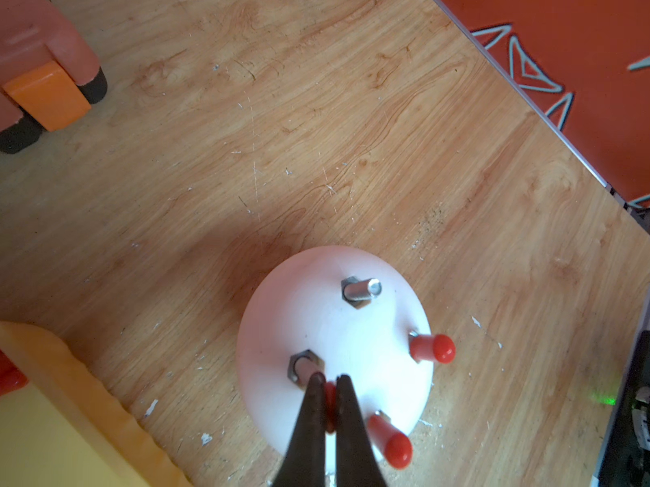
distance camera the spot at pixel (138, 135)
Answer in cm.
about 23 cm
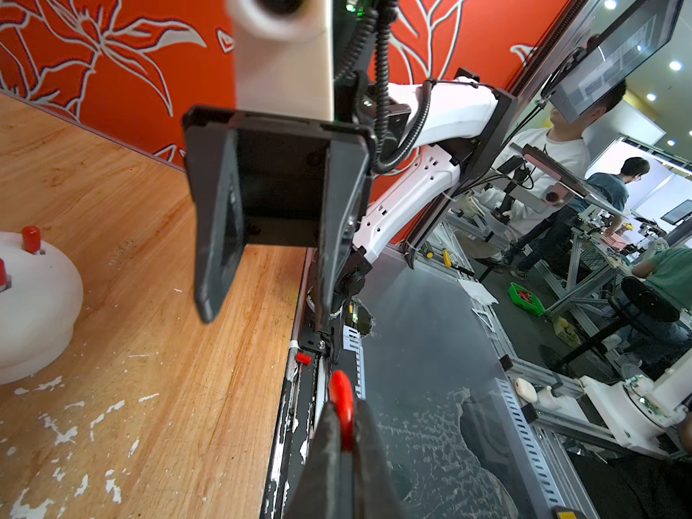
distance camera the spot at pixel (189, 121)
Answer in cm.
about 14 cm
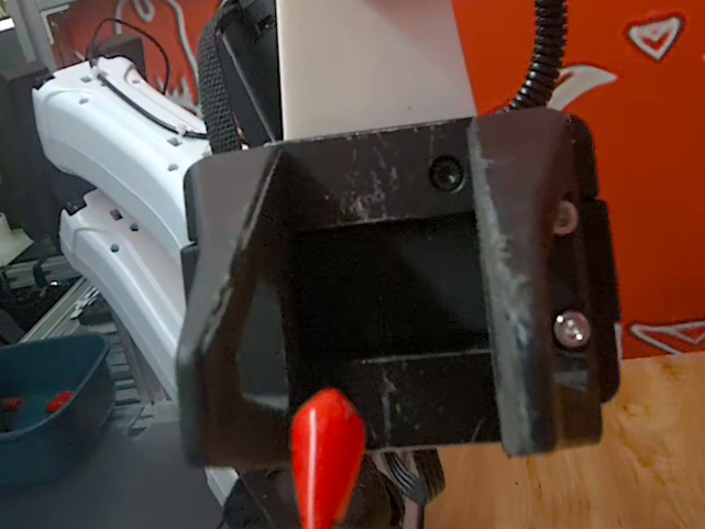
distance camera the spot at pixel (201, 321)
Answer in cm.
about 13 cm
